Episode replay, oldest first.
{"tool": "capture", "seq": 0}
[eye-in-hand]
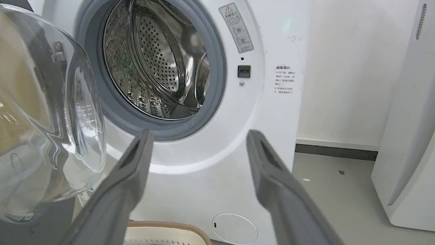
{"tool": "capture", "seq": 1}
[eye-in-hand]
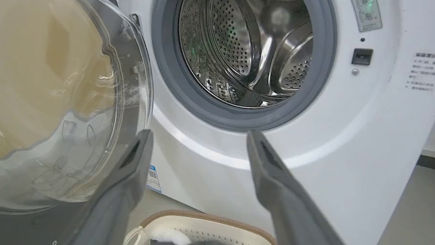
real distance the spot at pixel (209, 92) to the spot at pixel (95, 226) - 21.1 inches
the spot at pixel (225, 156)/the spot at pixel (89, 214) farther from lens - the spot at pixel (225, 156)
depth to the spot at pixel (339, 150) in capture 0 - 38.3 inches
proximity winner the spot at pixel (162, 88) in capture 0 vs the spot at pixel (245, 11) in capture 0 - the spot at pixel (245, 11) in capture 0
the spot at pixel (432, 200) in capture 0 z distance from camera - 24.1 inches
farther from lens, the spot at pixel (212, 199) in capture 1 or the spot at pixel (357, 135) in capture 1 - the spot at pixel (212, 199) in capture 1
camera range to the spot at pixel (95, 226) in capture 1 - 2.4 inches
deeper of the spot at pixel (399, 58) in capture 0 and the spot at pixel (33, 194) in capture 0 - the spot at pixel (399, 58) in capture 0
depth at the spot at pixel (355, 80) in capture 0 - 33.4 inches
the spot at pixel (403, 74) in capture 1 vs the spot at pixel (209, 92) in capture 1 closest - the spot at pixel (403, 74) in capture 1
